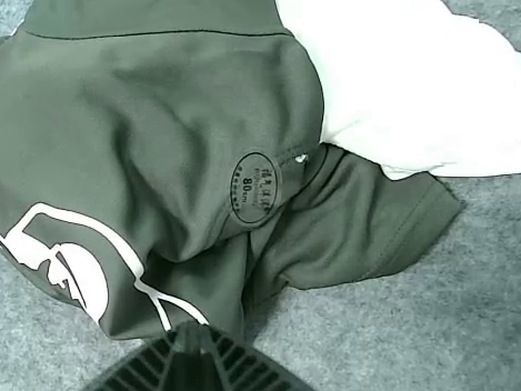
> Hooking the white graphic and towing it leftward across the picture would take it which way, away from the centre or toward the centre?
Away from the centre
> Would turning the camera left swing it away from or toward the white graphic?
Toward
